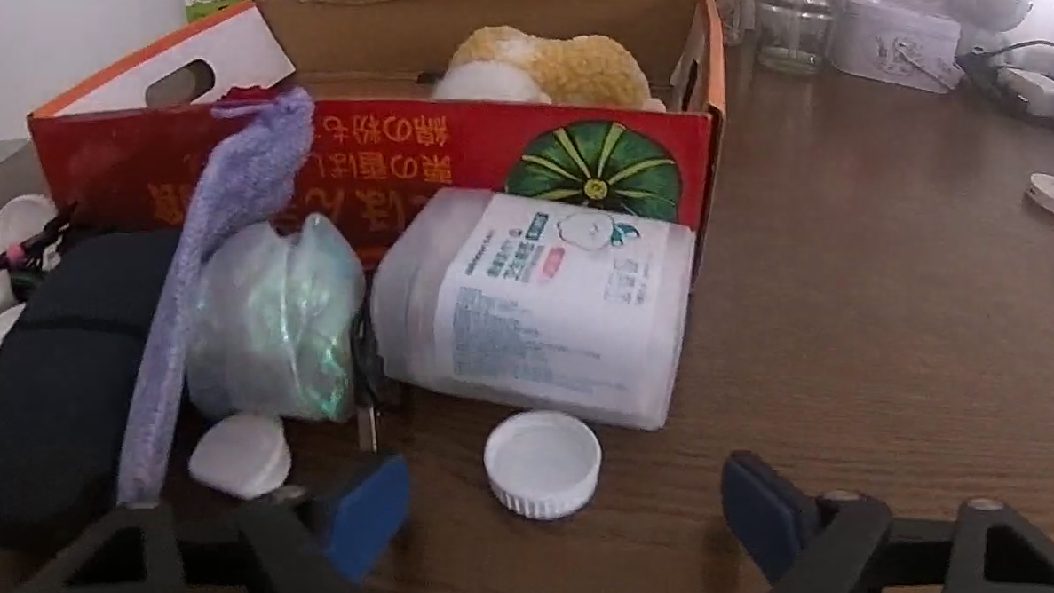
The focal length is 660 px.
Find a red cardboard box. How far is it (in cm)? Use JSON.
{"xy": [124, 154], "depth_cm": 24.0}
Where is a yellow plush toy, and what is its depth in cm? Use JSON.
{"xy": [583, 70], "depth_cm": 31.2}
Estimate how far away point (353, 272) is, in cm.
18.7
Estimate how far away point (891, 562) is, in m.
0.079
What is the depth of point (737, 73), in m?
0.468
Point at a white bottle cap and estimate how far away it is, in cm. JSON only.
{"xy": [243, 454], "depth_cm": 15.7}
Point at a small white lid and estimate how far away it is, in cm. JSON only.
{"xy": [539, 459], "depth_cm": 17.1}
